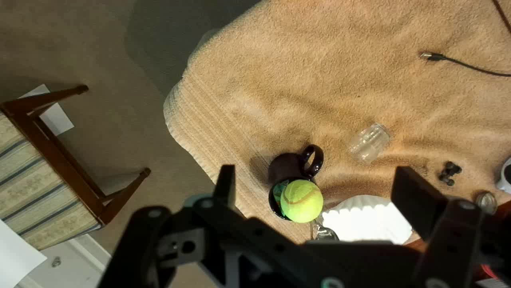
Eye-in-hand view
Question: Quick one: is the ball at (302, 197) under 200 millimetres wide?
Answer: yes

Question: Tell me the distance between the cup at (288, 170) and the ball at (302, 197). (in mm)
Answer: Somewhere around 65 millimetres.

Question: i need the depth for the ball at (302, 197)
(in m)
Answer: 0.413 metres or so.

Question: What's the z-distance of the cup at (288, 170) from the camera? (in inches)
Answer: Its depth is about 18.4 inches.

